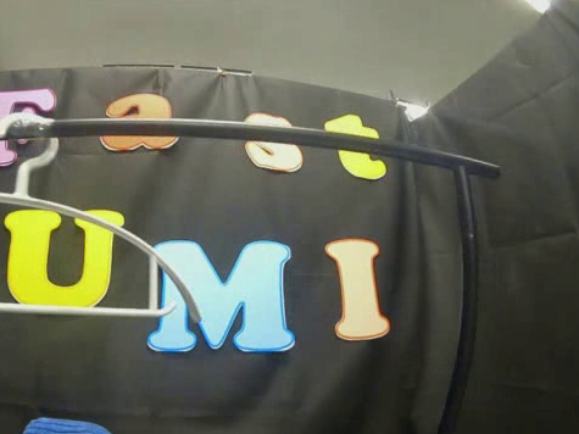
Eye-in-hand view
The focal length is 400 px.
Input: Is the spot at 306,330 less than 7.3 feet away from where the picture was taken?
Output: yep
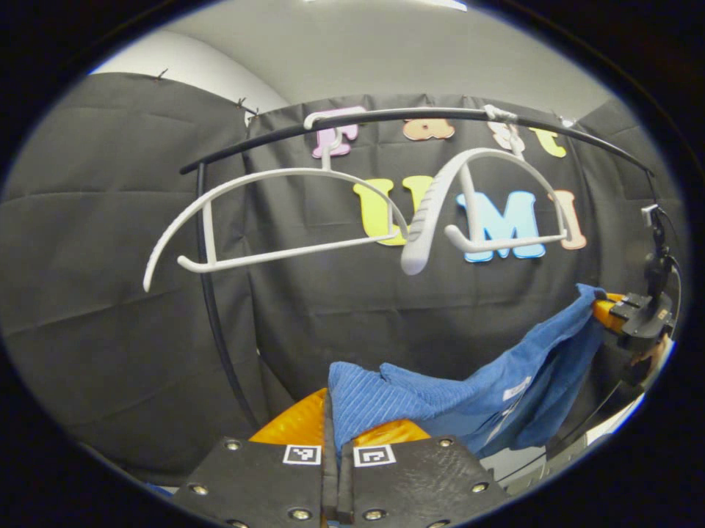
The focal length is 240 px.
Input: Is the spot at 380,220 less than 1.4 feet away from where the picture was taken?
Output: nope
